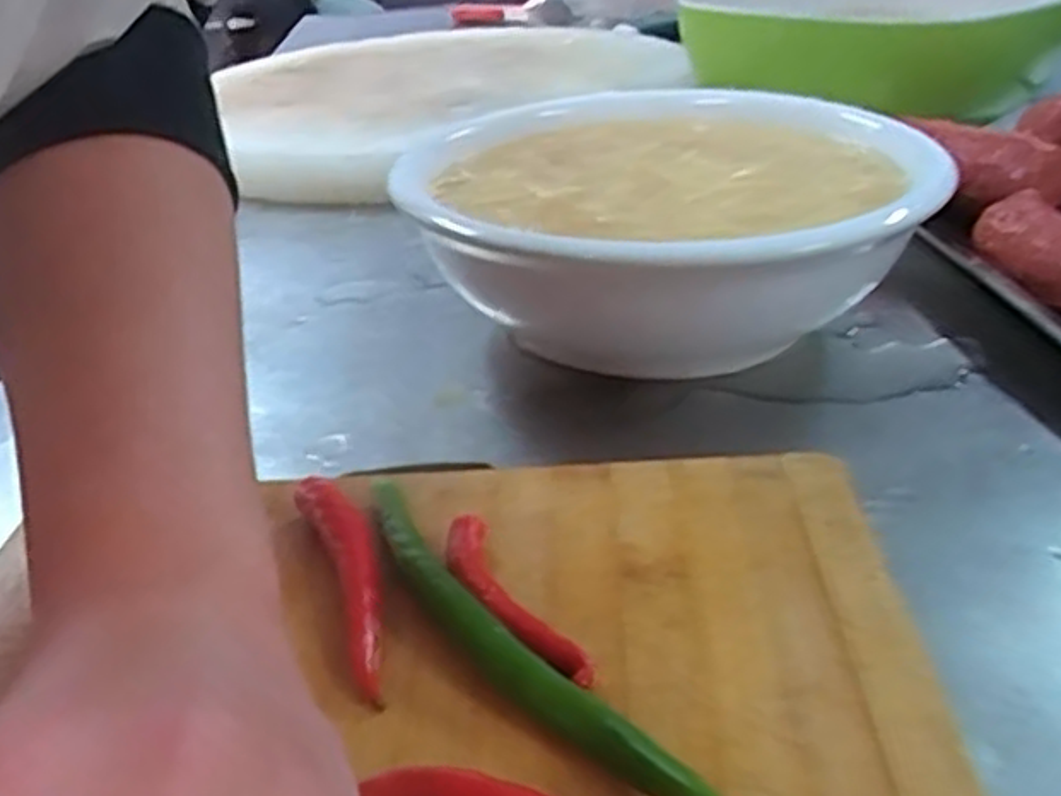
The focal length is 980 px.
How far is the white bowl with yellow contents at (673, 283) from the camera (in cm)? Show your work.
Edges: (389, 185), (957, 185)
True span ≈ 26.7 cm
Span in pixels = 957 − 389 = 568 px
Distance from the camera = focal length × true span / span in pixels = 980 × 26.7 / 568 = 46.1 cm
